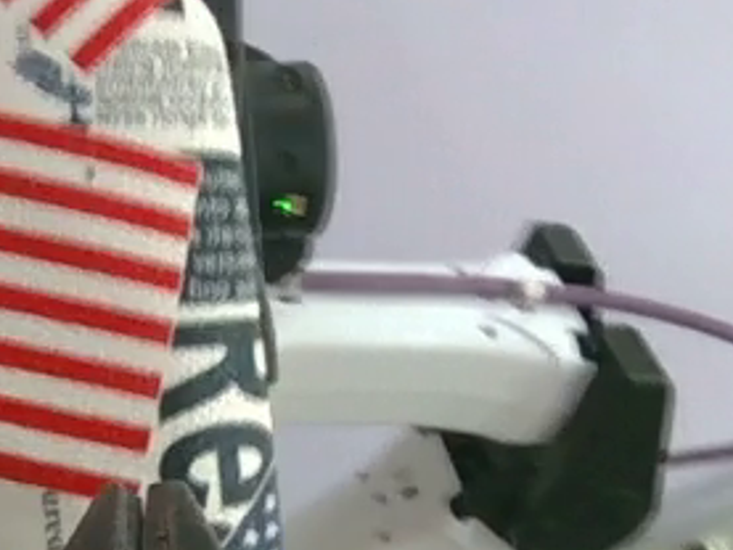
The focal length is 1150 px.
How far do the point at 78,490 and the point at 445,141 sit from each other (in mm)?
686

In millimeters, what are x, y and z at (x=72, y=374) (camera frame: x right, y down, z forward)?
(-44, 15, 164)

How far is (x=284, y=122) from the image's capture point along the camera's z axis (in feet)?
1.12

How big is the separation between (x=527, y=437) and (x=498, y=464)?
3.9cm

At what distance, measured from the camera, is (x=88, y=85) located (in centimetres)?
16.6

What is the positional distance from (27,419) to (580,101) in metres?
0.72

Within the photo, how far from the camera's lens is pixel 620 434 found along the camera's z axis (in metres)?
0.46

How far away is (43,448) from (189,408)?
0.075 ft

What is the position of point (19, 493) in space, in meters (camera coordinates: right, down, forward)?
(-0.052, 0.033, 0.164)

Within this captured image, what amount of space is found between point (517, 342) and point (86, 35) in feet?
0.97

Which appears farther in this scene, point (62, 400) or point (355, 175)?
point (355, 175)

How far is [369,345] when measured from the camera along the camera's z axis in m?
0.42

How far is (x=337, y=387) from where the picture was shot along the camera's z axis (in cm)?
42.3

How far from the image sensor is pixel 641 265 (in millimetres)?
893

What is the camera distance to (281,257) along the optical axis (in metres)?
0.37

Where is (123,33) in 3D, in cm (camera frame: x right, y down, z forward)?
(-3.7, -3.6, 17.0)

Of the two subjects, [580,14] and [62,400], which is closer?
[62,400]

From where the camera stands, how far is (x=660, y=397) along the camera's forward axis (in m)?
0.46

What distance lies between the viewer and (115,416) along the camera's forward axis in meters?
0.17

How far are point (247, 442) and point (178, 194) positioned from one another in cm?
4.1
